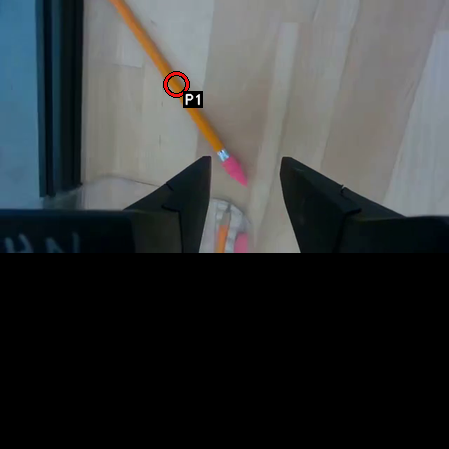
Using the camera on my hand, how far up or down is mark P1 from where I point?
up by 2.9 cm
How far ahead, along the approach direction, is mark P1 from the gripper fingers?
~7.0 cm
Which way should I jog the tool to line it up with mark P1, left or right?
left
